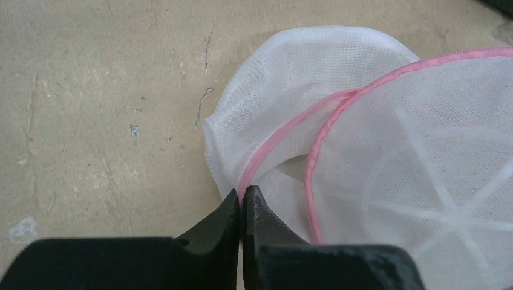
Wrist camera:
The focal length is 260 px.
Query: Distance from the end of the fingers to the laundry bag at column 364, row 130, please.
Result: 0.080 m
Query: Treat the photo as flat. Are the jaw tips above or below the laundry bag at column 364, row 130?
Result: below
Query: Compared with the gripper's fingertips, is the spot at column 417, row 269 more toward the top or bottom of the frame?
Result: bottom
